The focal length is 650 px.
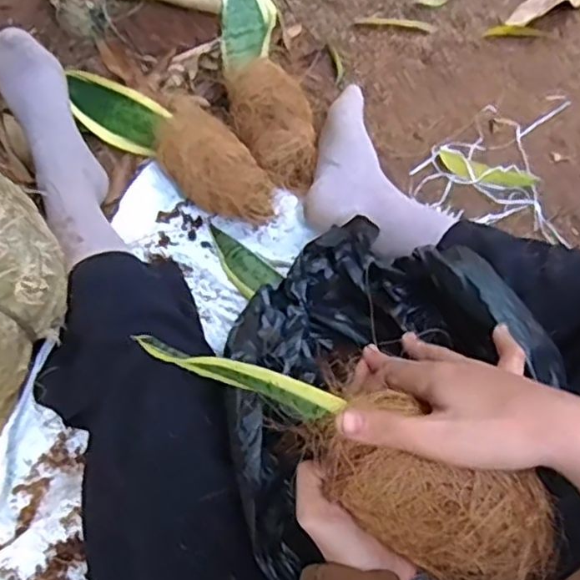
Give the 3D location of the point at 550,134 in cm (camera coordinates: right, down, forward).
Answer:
(34.1, -19.5, 88.8)

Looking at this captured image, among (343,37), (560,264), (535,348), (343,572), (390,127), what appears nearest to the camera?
(343,572)

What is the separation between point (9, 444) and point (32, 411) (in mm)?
47

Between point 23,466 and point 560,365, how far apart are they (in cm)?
52.6

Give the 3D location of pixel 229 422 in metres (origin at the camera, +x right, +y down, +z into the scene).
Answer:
(-0.047, 0.107, 0.506)

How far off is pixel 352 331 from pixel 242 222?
221 mm

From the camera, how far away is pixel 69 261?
0.71 meters

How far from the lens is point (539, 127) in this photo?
0.90m

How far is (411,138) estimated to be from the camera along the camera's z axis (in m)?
0.90

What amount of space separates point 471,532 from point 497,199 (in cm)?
56.3

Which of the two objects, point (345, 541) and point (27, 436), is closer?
point (345, 541)

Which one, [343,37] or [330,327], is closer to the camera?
[330,327]

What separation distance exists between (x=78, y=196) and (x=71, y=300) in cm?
14.5

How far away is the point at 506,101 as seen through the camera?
0.93 m

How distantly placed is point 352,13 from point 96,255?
590 mm

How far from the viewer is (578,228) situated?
0.79m

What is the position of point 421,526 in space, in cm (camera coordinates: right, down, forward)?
(7.4, 13.3, 34.8)

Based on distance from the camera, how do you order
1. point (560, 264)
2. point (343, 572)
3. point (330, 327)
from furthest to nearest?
1. point (330, 327)
2. point (560, 264)
3. point (343, 572)

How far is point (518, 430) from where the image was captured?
0.32 meters

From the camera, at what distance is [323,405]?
0.38 meters

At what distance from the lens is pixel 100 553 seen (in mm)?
561

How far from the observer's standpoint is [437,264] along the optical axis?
0.63 meters
